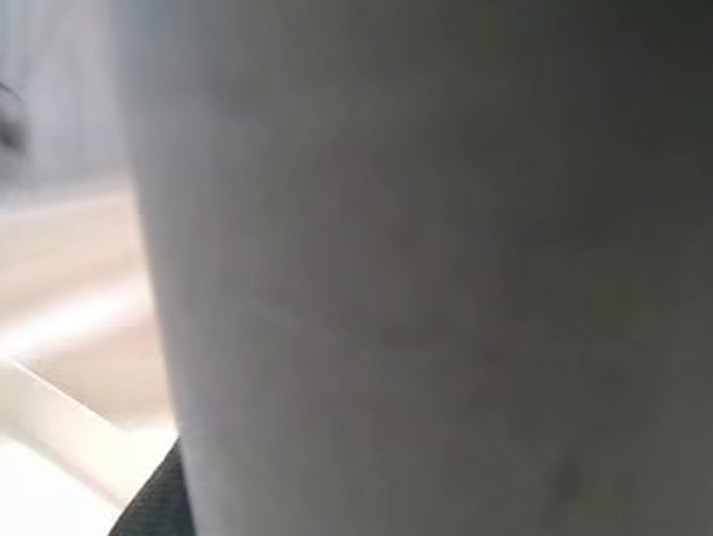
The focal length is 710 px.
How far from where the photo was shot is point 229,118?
0.05 m

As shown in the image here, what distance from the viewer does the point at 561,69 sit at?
0.04 m

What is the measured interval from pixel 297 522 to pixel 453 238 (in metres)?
0.03

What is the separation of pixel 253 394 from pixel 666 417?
0.03 meters

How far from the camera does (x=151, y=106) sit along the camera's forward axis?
0.06 meters

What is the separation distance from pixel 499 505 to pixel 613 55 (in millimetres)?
32

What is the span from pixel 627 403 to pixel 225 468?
3.3 centimetres

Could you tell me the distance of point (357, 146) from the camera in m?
0.04

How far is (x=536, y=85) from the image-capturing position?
41mm

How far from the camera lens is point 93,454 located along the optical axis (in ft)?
0.99

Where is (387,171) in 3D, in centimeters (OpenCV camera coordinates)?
(0.2, -0.6, 4.5)

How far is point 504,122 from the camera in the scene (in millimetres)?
42

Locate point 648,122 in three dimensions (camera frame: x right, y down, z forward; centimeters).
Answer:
(1.7, -0.8, 4.1)

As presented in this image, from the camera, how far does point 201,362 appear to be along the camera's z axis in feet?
0.20

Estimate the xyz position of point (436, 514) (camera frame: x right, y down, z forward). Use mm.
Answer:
(6, 18, 52)

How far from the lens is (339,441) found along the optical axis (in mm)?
53

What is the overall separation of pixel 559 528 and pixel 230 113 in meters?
0.04
